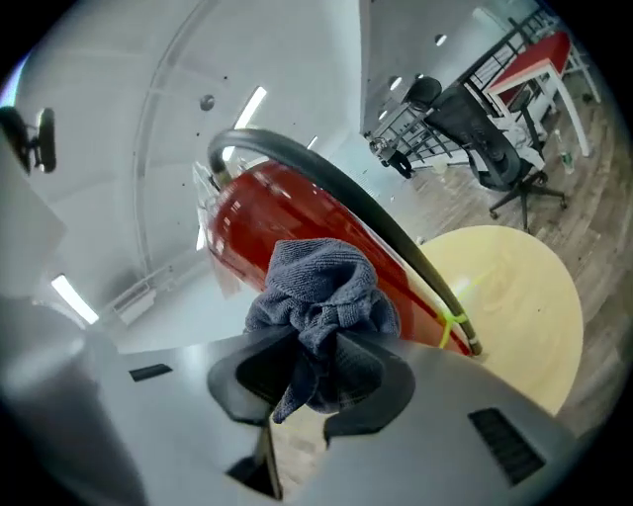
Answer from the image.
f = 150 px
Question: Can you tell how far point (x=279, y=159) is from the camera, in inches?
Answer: The depth is 3.3 in.

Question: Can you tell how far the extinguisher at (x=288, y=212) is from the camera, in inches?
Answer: The depth is 4.8 in.

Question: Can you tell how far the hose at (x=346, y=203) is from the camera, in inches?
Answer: The depth is 3.7 in.

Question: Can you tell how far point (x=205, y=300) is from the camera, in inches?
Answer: The depth is 136.8 in.

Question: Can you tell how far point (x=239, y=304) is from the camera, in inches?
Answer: The depth is 159.0 in.

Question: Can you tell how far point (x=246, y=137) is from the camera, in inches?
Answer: The depth is 3.3 in.

